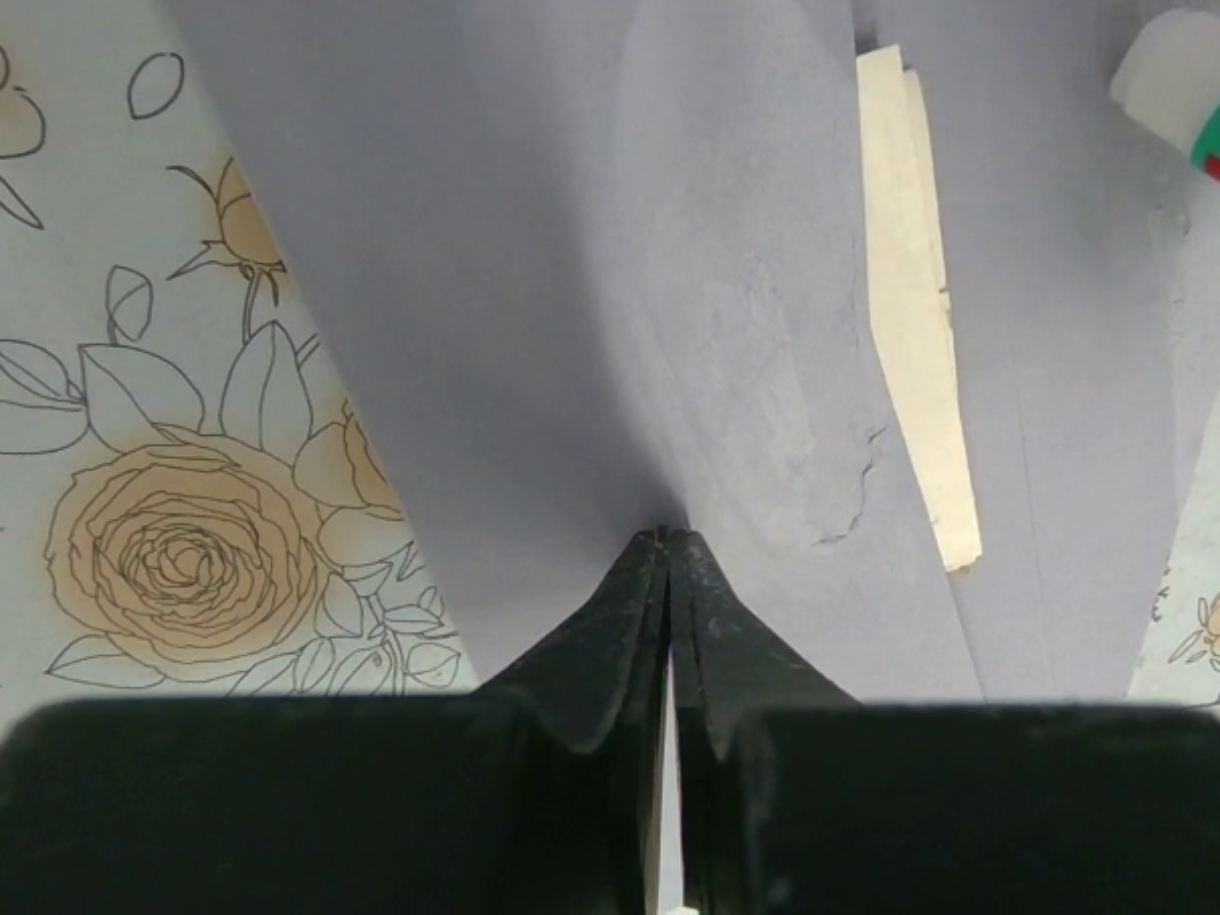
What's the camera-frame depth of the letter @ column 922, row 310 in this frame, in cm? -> 15.0
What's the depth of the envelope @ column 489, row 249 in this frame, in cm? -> 12.7
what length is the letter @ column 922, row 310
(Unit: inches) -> 3.7
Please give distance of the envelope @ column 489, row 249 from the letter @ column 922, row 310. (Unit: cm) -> 7.3
